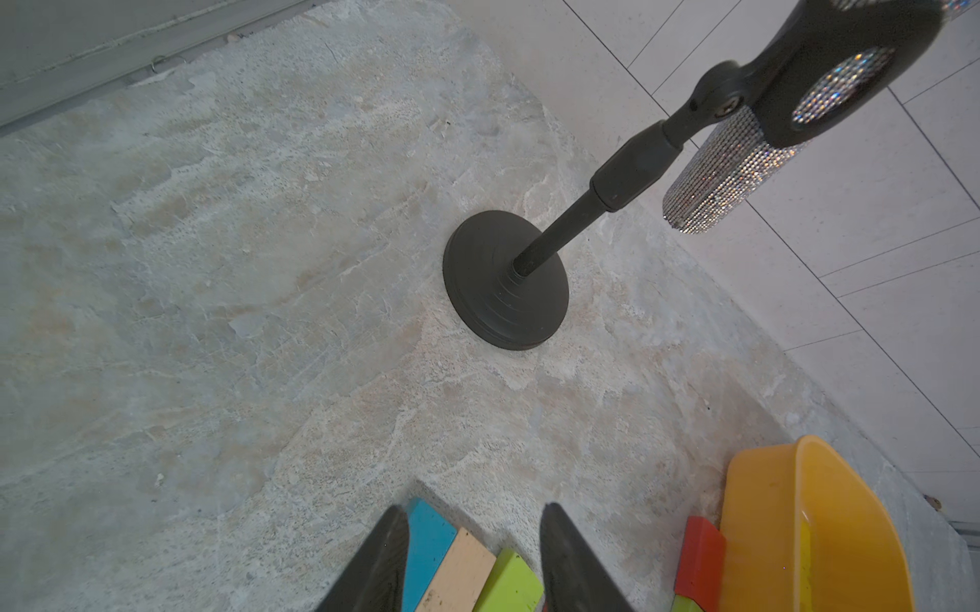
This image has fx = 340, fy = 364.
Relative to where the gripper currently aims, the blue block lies 2.5 centimetres left and 9.4 centimetres down.
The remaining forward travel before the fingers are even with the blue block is 5.7 centimetres.
